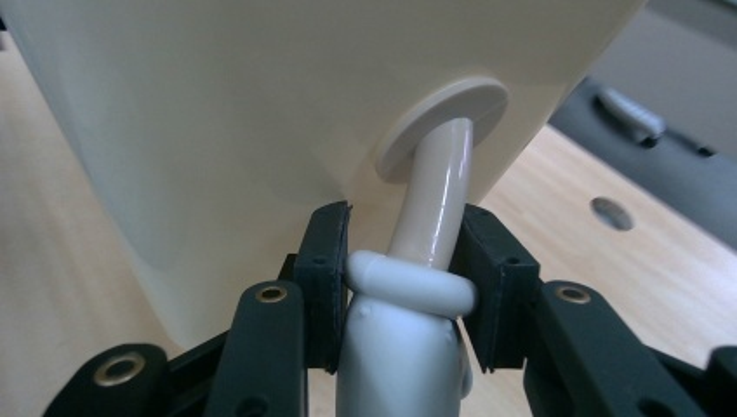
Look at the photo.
is pixel (x=511, y=238) more distant from the lens than pixel (x=232, y=297)
Return a boolean.
=> False
Next: pixel (x=188, y=89) or pixel (x=706, y=77), which is closer to the camera?
=> Pixel (x=188, y=89).
What's the range from the camera to pixel (x=308, y=268) in centimeters?
=> 7.4 cm.
Under 20 cm from the camera, pixel (x=75, y=263)? Return a boolean.
=> False
Along the viewing direction, how far away is pixel (x=494, y=318) in centimeters?
=> 7.6 cm.
